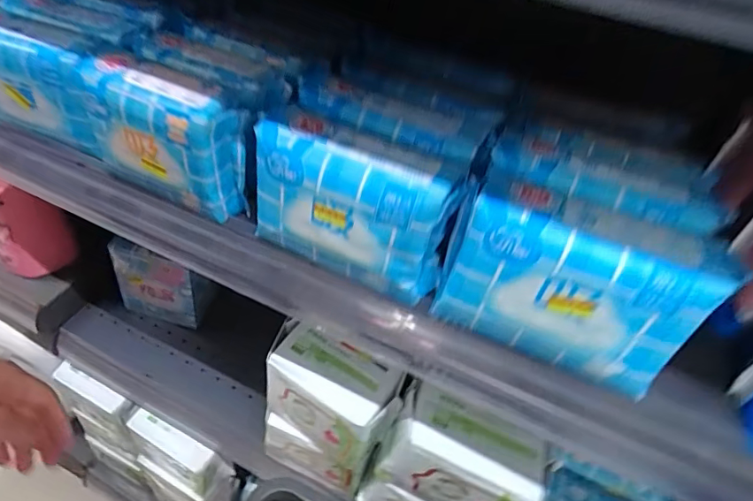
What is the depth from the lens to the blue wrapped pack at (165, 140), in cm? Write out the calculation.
Edge pixels: (83, 89), (245, 170)
Actual size parallel to the image plane: about 12.9 cm
Size in pixels = sqrt((245 - 83)^2 + (170 - 89)^2) = 181 px
Focal length: about 490 px
Depth = focal length * actual size / size in pixels = 490 * 12.9 / 181 = 34.9 cm
